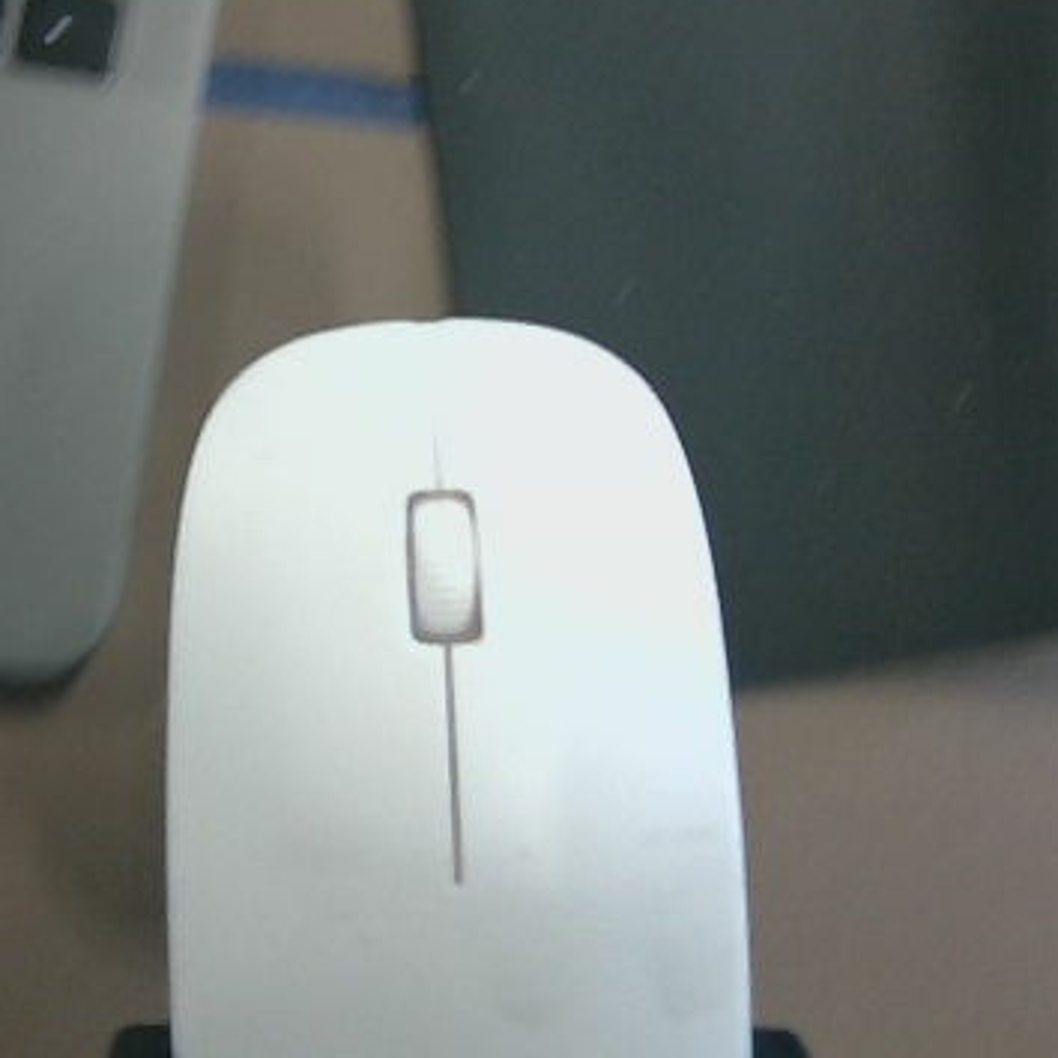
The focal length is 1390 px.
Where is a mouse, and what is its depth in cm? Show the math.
Location: (455, 820)
Opposite edges: (168, 688), (727, 688)
Size in the image = 727 - 168 = 559 px
Real size: about 5.0 cm
Distance = focal length * real size / size in the image = 1390 * 5.0 / 559 = 12.4 cm
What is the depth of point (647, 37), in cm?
25.3
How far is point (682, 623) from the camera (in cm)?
12.5
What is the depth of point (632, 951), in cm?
11.7
